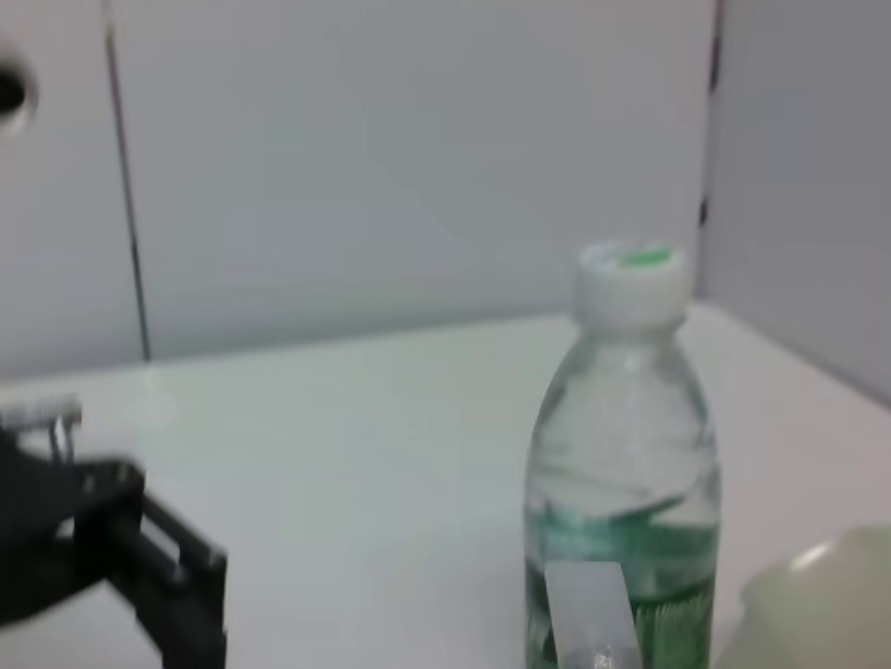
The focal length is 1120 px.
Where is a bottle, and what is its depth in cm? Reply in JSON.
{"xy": [619, 501], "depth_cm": 32.8}
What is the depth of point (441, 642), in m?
0.453
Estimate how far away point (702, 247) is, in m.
0.811
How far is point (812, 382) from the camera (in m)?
0.678
